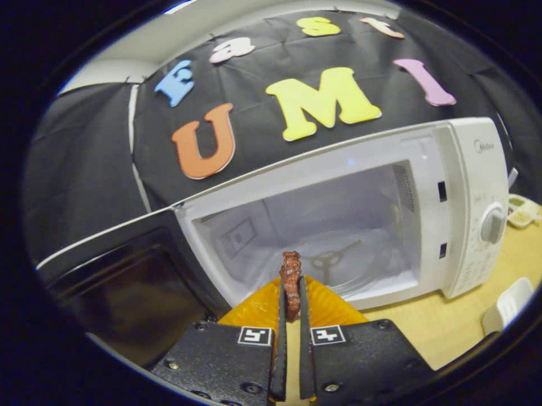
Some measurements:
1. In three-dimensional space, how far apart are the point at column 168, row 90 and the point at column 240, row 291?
approx 37.4 in
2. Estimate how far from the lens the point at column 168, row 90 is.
Its depth is about 23.3 in.
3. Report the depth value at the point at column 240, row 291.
I'd say 11.0 in.
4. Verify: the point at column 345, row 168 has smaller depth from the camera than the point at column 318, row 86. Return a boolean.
True
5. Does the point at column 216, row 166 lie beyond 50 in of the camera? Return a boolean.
False
